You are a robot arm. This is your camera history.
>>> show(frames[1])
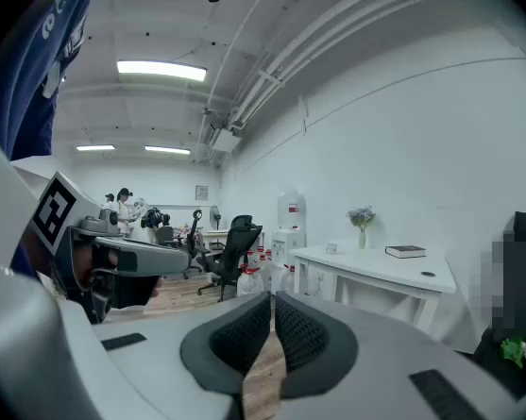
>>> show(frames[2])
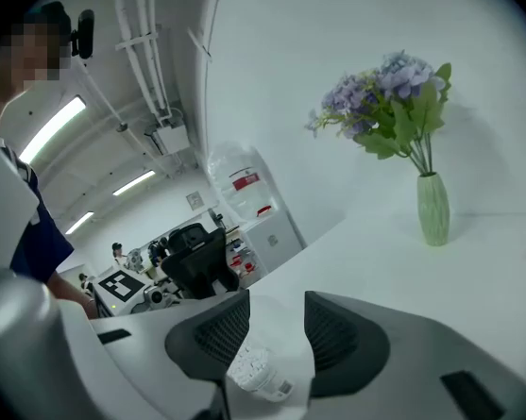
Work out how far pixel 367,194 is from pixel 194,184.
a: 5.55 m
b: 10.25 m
a

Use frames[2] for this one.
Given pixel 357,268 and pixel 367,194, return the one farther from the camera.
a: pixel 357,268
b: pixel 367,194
b

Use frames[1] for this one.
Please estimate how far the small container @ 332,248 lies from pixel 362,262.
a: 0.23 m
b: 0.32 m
a

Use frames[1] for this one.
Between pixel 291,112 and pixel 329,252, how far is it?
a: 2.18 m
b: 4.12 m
a

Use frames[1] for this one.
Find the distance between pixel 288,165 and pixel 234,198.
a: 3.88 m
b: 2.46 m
b

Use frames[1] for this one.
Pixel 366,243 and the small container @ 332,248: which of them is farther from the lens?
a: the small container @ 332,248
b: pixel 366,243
b

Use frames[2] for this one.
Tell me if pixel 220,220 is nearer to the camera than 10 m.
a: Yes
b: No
a

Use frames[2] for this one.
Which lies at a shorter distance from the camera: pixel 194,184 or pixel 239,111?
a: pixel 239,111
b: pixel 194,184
a

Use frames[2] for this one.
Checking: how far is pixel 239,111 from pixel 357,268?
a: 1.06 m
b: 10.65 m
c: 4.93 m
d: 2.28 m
a

